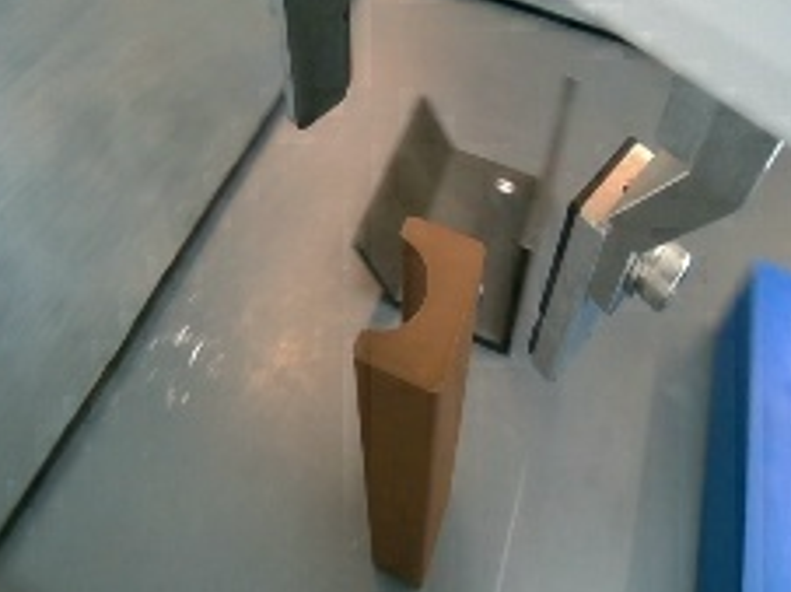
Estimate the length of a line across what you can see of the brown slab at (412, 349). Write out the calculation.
Actual size ≈ 14.9 cm
Opposite edges: (380, 566), (431, 227)
Size in the image = √((431 - 380)² + (566 - 227)²) = 343 px
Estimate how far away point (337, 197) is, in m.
0.41
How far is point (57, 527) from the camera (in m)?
0.30
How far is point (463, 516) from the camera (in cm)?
29.9
